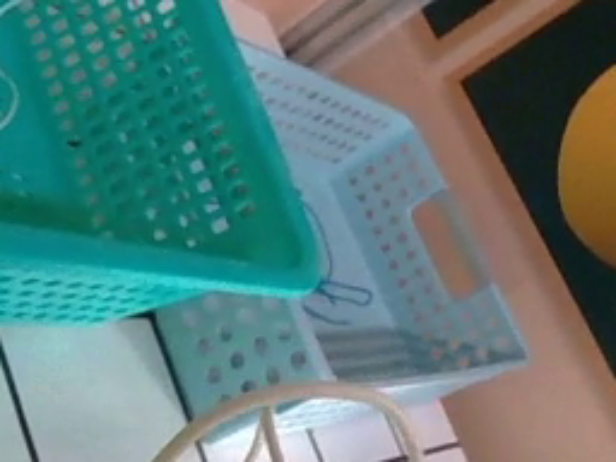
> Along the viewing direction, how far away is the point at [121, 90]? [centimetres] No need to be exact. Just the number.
47
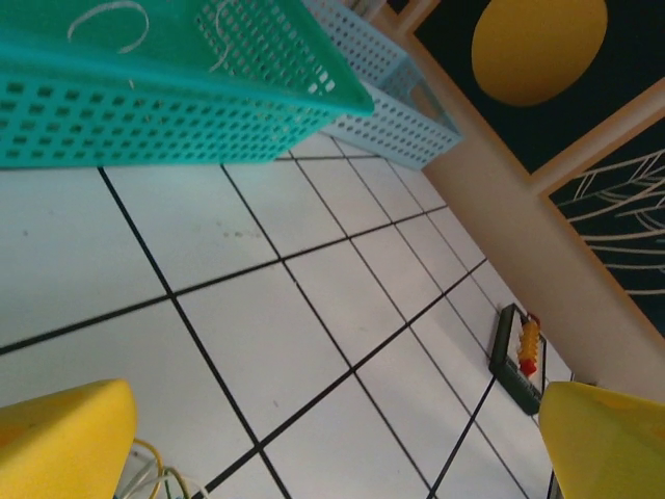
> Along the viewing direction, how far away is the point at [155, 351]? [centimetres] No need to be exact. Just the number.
22
